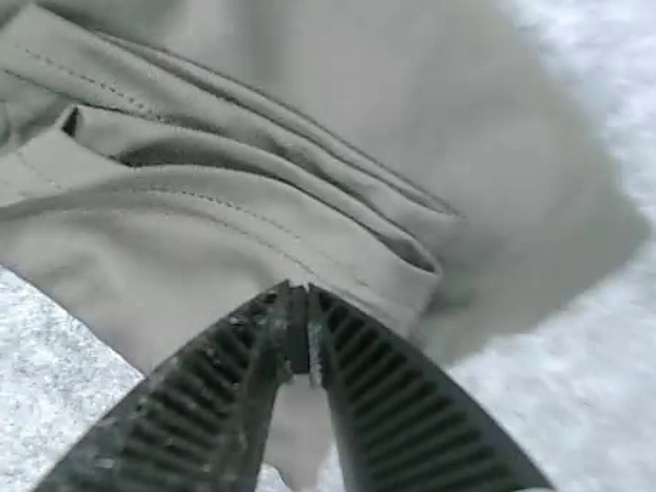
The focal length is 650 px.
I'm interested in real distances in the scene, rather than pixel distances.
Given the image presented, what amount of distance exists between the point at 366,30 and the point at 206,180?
5.6 cm

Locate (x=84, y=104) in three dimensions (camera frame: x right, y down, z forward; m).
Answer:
(-0.062, -0.036, 0.166)

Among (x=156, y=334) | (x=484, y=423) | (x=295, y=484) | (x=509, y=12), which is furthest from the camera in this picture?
(x=295, y=484)

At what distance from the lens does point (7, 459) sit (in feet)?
0.705

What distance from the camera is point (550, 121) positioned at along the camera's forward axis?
0.171m

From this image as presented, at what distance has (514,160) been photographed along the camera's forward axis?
175 mm

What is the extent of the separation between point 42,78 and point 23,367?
91mm

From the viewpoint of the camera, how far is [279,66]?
0.164m

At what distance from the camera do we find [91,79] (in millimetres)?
162

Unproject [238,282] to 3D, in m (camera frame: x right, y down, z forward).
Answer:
(-0.026, 0.010, 0.185)

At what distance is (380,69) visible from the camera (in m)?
0.165

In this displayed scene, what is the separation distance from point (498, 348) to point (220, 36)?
0.399 feet

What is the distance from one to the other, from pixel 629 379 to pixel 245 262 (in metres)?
0.126

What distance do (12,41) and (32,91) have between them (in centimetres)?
1.3

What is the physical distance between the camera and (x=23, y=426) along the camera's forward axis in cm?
21.0

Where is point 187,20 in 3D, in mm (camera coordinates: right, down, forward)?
(-34, -55, 159)

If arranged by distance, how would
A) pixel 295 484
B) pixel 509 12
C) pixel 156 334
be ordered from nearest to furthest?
pixel 509 12, pixel 156 334, pixel 295 484

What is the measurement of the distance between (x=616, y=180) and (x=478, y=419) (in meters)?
0.111

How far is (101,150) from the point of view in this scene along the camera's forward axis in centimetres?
16.9

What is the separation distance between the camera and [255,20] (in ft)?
0.523

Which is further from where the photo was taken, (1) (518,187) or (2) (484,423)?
(1) (518,187)

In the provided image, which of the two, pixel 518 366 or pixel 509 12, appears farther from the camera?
pixel 518 366

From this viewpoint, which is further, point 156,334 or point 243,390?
point 156,334
